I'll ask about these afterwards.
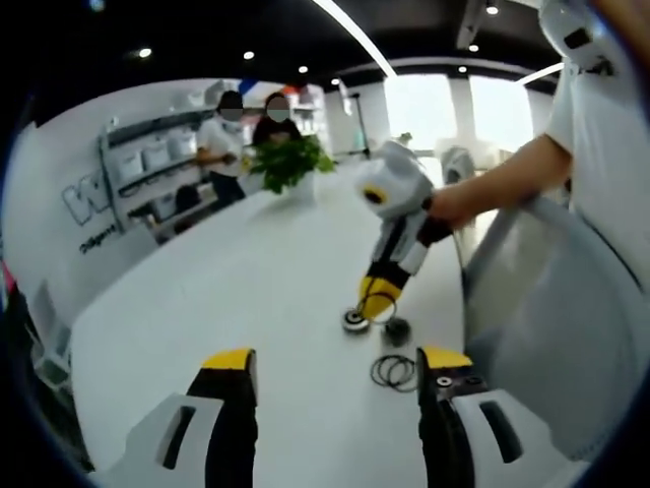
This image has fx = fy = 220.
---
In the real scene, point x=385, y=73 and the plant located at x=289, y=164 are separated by 499.3 centimetres, point to point.
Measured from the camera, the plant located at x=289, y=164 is 80.1 centimetres away.
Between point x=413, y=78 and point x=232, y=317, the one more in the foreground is point x=232, y=317.
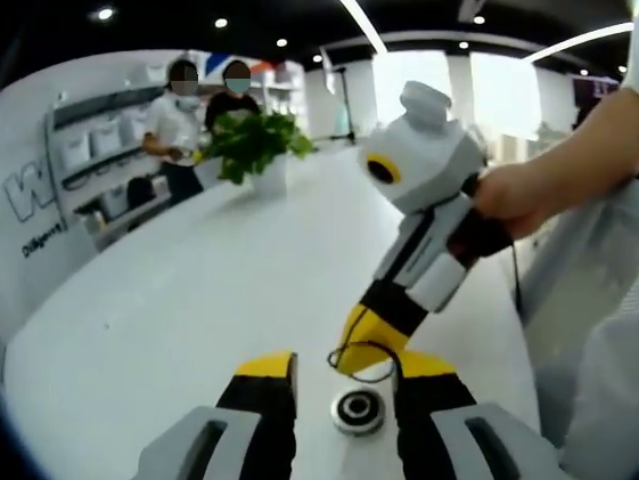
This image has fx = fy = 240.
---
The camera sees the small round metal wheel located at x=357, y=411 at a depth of 14.1 centimetres.
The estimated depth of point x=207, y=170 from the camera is 121.8 centimetres.
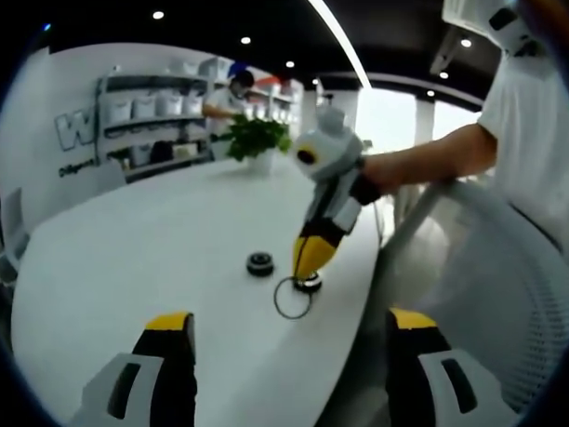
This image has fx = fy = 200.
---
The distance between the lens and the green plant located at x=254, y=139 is 85.3 centimetres.
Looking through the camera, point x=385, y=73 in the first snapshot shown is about 371.1 centimetres away.
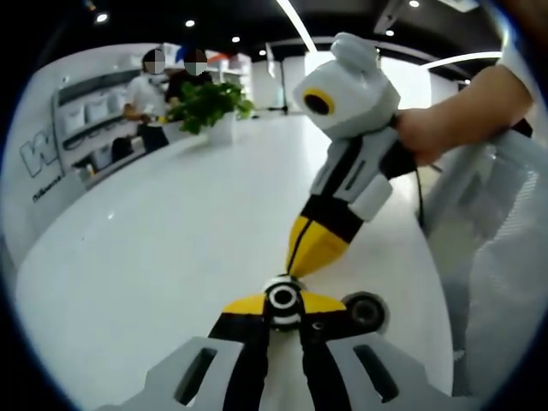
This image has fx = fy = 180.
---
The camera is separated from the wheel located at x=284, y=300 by 12.3 centimetres.
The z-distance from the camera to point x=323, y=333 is 6.1 centimetres.
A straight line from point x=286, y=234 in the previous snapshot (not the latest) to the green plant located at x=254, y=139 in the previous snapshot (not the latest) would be 60.7 centimetres long.
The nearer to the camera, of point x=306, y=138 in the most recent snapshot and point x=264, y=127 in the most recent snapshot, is point x=306, y=138 in the most recent snapshot.
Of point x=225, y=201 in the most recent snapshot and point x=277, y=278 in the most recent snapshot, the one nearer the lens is point x=277, y=278 in the most recent snapshot.
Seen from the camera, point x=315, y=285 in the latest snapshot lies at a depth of 14.8 centimetres.
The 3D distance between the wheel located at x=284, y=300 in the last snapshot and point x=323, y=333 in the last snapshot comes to 6.5 centimetres.
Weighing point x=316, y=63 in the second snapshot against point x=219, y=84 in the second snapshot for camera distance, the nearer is point x=219, y=84 in the second snapshot.
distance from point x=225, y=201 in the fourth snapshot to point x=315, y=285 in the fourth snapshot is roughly 19.7 centimetres
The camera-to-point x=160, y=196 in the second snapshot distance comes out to 187.5 centimetres.
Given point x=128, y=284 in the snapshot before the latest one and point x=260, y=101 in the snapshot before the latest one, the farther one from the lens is point x=260, y=101 in the snapshot before the latest one.
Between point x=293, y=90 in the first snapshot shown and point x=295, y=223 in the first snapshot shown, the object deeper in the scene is point x=293, y=90 in the first snapshot shown.
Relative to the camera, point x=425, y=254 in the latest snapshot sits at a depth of 15.4 centimetres.
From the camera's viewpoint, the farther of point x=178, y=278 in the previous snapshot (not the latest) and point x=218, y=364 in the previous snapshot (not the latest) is point x=178, y=278 in the previous snapshot (not the latest).
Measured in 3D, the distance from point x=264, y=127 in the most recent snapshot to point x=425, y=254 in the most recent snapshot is 107.7 centimetres.
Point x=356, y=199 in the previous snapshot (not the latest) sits 19.7 centimetres from the camera.
